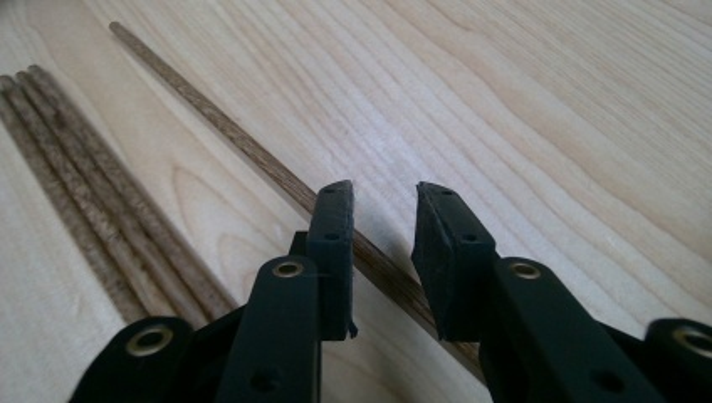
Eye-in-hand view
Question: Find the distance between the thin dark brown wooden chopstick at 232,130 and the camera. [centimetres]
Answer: 13.1 cm

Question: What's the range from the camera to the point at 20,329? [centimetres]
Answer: 10.3 cm

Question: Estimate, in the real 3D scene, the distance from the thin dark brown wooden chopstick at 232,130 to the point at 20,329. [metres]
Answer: 0.085 m

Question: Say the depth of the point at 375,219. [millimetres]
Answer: 119 mm

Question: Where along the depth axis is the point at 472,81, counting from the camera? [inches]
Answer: 5.6 in

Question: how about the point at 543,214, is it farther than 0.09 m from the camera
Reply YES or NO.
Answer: YES

